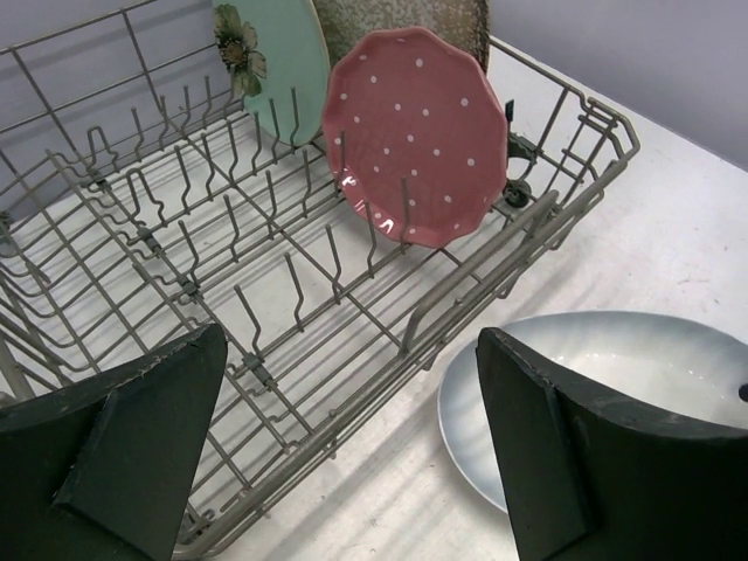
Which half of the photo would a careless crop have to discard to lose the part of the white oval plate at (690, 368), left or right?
right
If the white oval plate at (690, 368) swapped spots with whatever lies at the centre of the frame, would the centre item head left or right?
right
